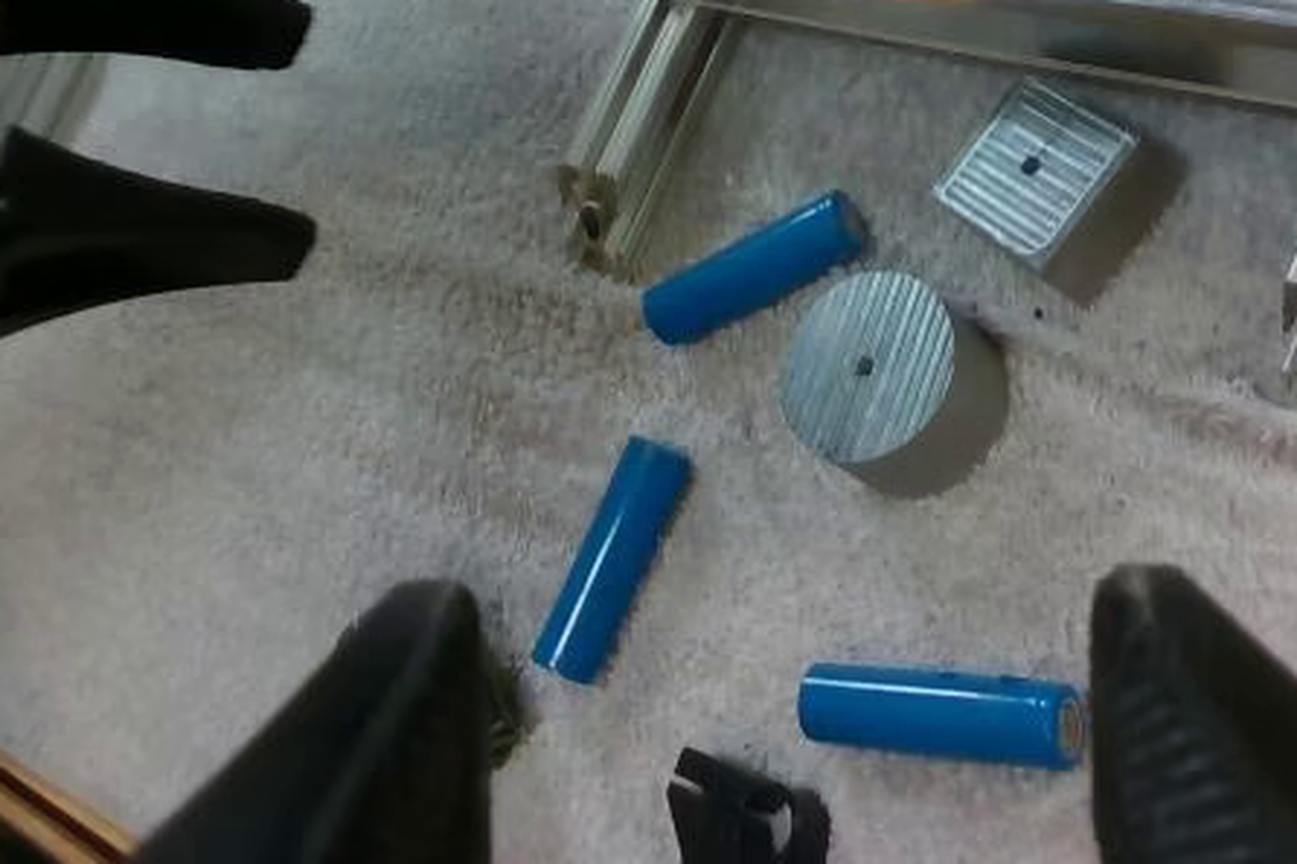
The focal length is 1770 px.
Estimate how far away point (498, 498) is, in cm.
51.8
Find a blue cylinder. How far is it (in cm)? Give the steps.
Location: (652, 472)
Edge pixels: (562, 673), (665, 445)
Apparent size = √((665 − 562)² + (673 − 445)²) = 250 px
Actual size ≈ 6.4 cm
Depth = focal length × actual size ÷ apparent size = 1770 × 6.4 ÷ 250 = 45.3 cm
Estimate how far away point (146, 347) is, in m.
0.646
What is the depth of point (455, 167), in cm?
59.1
